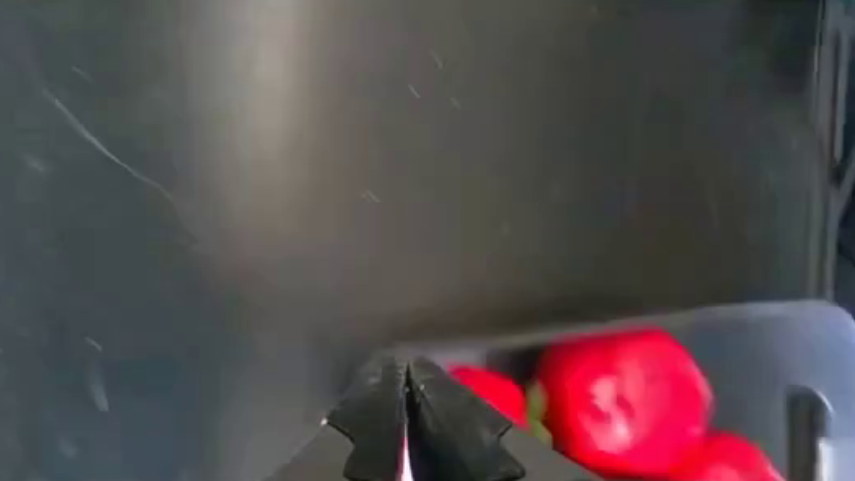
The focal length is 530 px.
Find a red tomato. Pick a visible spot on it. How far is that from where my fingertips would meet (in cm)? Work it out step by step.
Where the fingertips would meet: at (408, 383), depth: about 11.0 cm
Red tomato: at (622, 379), depth: about 21.3 cm
Ahead = object depth - fingertip depth = 21.3 - 11.0 = 10.3 cm
Right of the fingertips: about 9.7 cm
Down from the fingertips: about 1.7 cm
Straight-line distance = sqrt(ahead^2 + right^2 + down^2) = sqrt(10.3^2 + 9.7^2 + 1.7^2) = 14.3 cm
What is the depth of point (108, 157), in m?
0.220
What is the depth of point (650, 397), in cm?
21.3
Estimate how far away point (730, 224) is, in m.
0.294
